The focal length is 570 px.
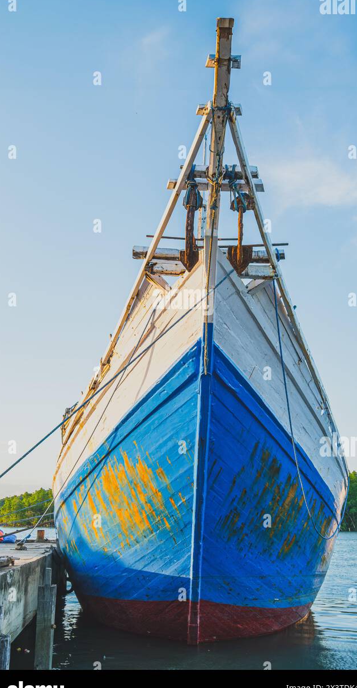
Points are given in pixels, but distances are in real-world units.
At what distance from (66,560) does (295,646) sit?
4802 mm

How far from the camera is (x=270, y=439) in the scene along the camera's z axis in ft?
26.5

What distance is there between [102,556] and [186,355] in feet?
12.8

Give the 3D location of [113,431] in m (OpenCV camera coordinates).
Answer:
(-1.00, 1.36, 8.81)

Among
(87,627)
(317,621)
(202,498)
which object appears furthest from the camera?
(317,621)

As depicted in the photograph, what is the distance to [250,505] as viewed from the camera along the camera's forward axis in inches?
314

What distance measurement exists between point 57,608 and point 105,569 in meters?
5.88

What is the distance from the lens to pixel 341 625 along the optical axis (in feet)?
41.5

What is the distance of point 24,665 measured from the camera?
839 centimetres

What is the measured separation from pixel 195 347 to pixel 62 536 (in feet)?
22.3

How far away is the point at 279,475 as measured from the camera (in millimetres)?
8324

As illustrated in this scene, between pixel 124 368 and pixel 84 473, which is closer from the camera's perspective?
pixel 124 368

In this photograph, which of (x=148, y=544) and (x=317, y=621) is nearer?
(x=148, y=544)

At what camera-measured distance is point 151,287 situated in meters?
9.01

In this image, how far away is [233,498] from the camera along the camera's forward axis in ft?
25.4

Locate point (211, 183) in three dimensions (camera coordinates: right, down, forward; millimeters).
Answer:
(422, -2045, 7160)

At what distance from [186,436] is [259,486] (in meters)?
1.41

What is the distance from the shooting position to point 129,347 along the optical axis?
912 centimetres

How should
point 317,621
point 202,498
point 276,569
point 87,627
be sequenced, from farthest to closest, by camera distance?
1. point 317,621
2. point 87,627
3. point 276,569
4. point 202,498

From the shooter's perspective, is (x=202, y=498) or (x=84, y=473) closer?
(x=202, y=498)

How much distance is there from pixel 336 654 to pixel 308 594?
130 cm

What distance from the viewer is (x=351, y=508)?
71682 millimetres
